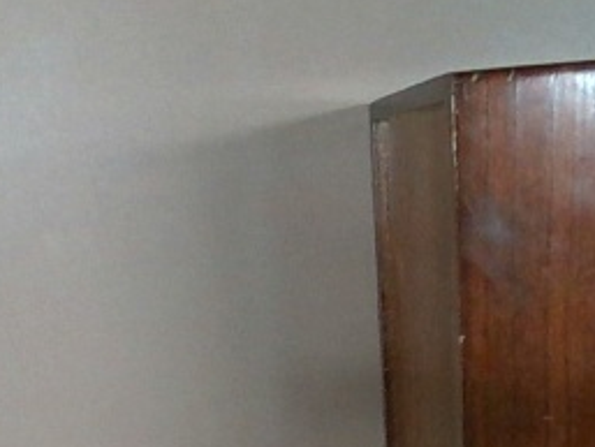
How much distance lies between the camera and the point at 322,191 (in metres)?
0.603

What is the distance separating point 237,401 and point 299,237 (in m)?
0.120

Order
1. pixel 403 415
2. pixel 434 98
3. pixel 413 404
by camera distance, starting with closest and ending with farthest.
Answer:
pixel 434 98 < pixel 413 404 < pixel 403 415

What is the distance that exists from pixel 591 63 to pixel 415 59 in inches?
8.38

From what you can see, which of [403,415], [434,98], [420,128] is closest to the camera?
[434,98]

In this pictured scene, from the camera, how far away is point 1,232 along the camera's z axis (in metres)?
0.587

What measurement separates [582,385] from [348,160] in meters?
0.244

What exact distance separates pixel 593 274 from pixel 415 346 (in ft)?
0.394

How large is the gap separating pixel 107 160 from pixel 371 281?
19.2 cm

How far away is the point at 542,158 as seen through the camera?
39.8cm

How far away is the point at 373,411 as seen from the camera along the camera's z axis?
0.614 metres

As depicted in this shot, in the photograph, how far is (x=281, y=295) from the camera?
605 millimetres

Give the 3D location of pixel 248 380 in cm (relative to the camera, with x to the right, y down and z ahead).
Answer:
(-3.3, 10.8, 60.6)

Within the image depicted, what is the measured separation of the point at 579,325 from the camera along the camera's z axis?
15.91 inches

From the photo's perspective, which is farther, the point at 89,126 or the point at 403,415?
the point at 89,126

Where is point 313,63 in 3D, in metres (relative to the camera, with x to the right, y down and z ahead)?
(0.009, -0.101, 0.598)

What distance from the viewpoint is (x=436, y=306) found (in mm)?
445

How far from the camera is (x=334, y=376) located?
611 millimetres

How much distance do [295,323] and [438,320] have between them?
181 millimetres

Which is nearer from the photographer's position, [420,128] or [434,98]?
[434,98]

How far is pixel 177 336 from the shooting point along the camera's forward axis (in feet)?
1.972

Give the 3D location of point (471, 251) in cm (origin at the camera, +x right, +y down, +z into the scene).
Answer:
(7.3, 1.3, 39.8)

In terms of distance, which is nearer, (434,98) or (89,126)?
(434,98)
